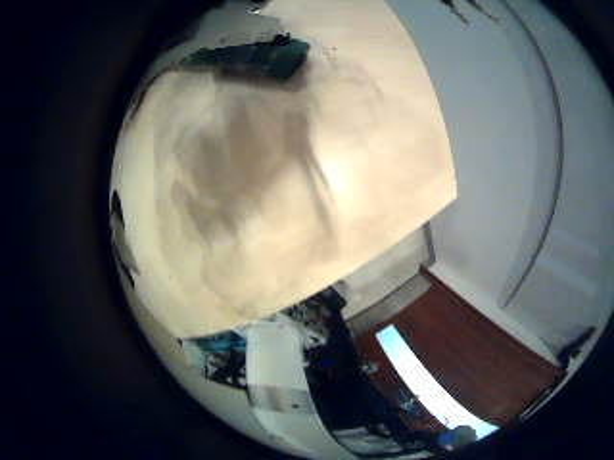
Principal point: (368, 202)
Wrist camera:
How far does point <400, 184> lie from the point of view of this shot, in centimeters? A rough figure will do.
15 cm

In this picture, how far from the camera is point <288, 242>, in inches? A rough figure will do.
5 in

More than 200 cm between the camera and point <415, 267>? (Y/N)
N

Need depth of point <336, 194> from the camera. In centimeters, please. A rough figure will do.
12 cm

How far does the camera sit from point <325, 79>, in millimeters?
92 mm

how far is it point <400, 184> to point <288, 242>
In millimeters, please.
121 mm

